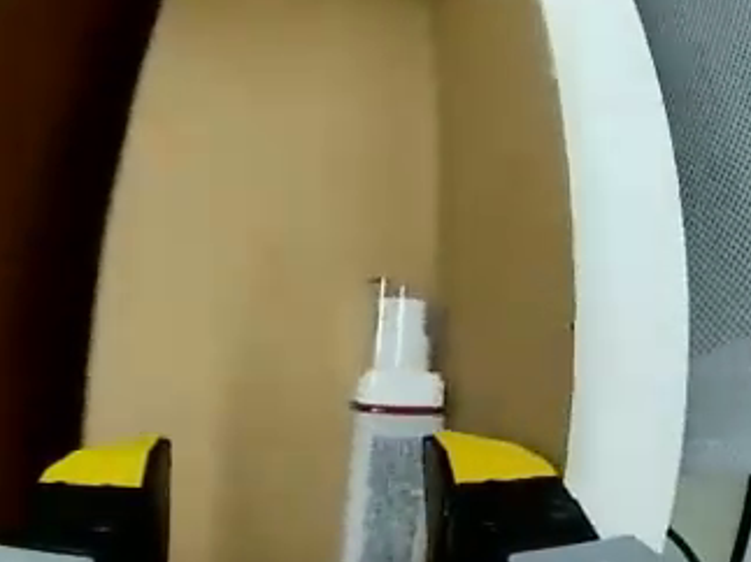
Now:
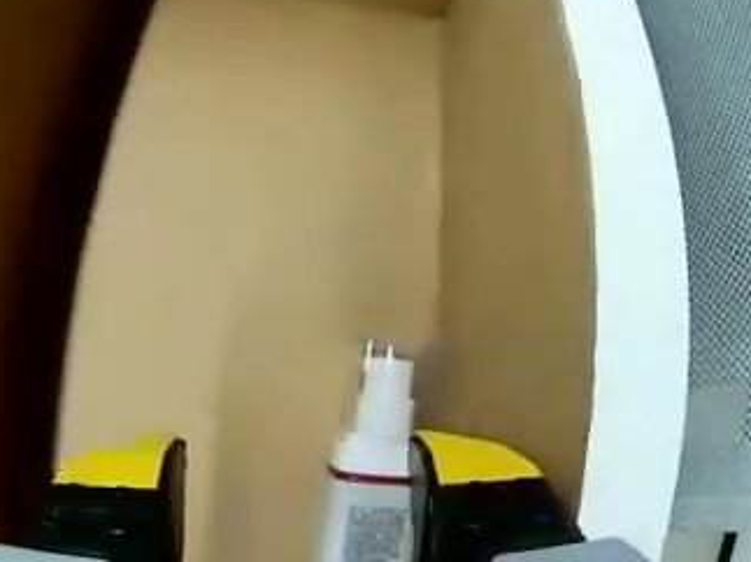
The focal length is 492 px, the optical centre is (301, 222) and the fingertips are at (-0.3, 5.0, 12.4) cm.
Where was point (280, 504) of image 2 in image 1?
[301, 451]
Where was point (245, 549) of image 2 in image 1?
[267, 497]
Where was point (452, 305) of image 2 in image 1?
[450, 262]
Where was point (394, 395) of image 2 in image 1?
[409, 332]
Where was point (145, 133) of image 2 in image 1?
[162, 109]
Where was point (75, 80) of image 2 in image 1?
[96, 59]
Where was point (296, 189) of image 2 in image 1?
[304, 153]
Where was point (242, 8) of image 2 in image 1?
out of view
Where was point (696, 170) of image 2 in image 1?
[693, 127]
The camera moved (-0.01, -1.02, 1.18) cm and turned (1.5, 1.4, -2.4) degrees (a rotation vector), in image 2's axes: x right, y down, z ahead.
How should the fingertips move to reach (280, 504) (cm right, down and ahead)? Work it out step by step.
In image 1: (301, 451)
Lens distortion: too large to triangulate
Depth by eye ≈ 14.4 cm
Right of the camera ≈ -0.7 cm
Down from the camera ≈ 9.4 cm
From the fingertips = (right, down, depth) - fingertips = (-0.7, 9.4, 14.4) - (-0.3, 5.0, 12.4) = (-0.4, 4.4, 2.0) cm
Between the fingers? no
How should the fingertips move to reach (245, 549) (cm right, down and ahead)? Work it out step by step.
In image 1: (267, 497)
Lens distortion: too large to triangulate
Depth by eye ≈ 13.8 cm
Right of the camera ≈ -1.9 cm
Down from the camera ≈ 11.0 cm
From the fingertips = (right, down, depth) - fingertips = (-1.9, 11.0, 13.8) - (-0.3, 5.0, 12.4) = (-1.6, 6.0, 1.4) cm
Between the fingers? no
